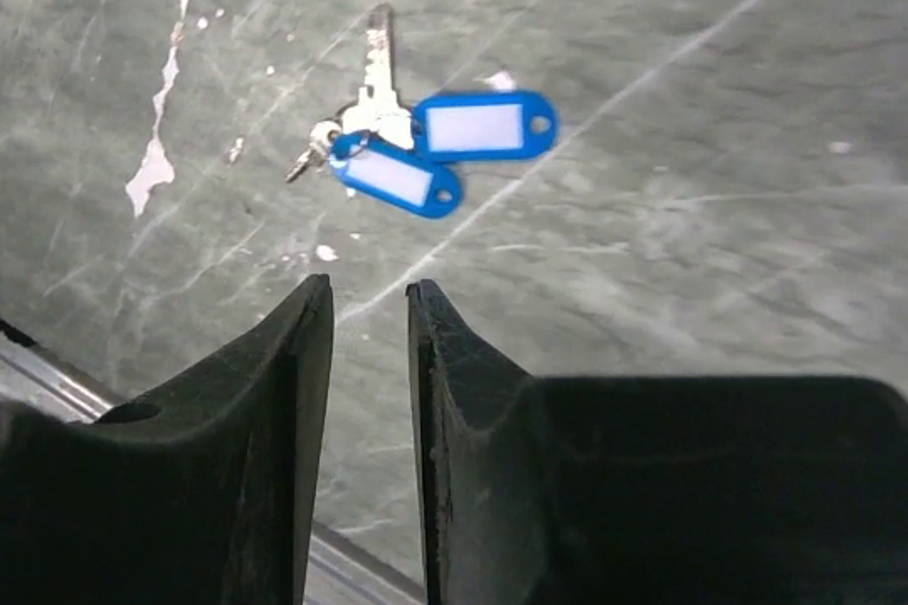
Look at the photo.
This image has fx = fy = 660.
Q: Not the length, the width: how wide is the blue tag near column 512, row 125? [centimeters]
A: I'd estimate 2.2cm.
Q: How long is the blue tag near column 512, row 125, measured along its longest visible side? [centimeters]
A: I'd guess 4.7cm.
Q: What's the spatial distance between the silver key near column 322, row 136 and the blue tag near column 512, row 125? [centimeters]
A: Straight line: 7.0cm.
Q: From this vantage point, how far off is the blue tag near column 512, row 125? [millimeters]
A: Close to 213mm.
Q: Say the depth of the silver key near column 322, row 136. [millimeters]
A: It's about 240mm away.
